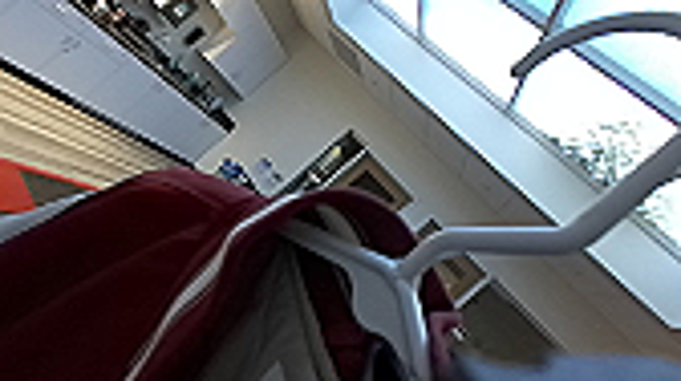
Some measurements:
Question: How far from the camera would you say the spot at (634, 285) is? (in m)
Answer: 2.88

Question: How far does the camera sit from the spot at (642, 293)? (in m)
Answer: 2.86

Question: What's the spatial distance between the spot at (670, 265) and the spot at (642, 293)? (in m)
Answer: 0.34

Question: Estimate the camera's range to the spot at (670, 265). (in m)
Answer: 2.89

